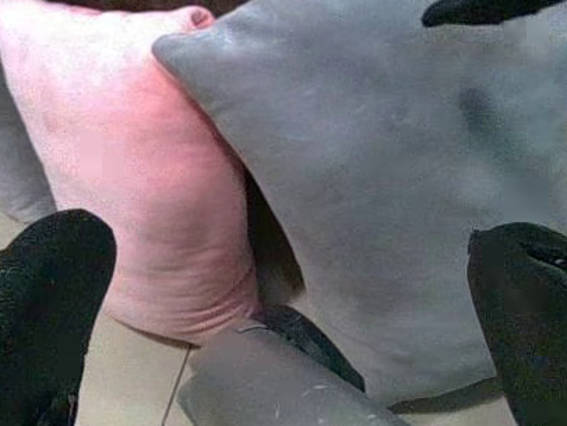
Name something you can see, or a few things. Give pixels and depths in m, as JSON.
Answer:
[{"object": "pillows", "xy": [390, 145], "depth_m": 0.363}]

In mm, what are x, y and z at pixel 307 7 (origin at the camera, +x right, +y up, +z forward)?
(14, 122, 334)

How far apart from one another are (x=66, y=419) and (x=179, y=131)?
36.2cm

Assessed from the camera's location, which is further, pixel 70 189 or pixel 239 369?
pixel 70 189

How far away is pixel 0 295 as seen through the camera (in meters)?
0.067

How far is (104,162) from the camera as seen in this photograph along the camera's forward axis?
46.4 centimetres

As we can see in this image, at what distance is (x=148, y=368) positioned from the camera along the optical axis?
0.656m

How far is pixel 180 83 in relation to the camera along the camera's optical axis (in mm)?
390

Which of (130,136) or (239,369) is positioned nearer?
(239,369)

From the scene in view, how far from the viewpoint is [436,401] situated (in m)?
0.594

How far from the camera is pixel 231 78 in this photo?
1.185 feet

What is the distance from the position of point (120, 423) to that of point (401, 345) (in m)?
0.338

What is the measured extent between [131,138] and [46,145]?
133mm

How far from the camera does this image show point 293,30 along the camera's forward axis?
1.107ft

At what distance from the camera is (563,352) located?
0.074m

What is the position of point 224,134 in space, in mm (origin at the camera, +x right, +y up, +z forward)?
(-43, 57, 408)

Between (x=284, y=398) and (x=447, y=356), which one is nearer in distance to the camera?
(x=284, y=398)

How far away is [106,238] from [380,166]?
0.293 meters
